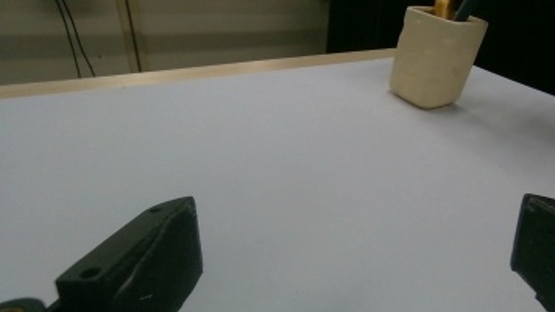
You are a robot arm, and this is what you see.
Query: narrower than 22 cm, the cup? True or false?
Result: True
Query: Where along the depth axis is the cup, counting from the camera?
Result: About 39.4 cm
